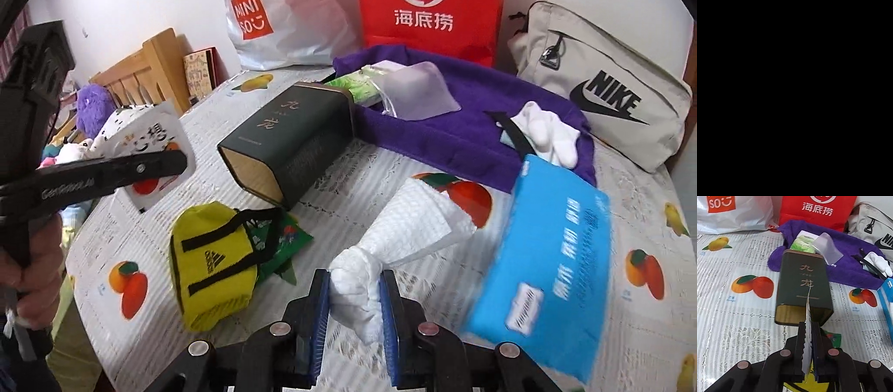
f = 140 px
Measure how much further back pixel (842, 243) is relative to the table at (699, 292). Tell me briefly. Taking the table at (699, 292) as the reference, pixel (842, 243) is farther away by 20.5 centimetres.
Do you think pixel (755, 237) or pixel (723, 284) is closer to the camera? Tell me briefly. Of pixel (723, 284) and pixel (755, 237), the one nearer the lens is pixel (723, 284).
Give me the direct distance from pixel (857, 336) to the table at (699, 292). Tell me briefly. The direct distance between pixel (857, 336) and the table at (699, 292) works out to 31.5 centimetres.
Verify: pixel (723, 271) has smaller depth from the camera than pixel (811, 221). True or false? true
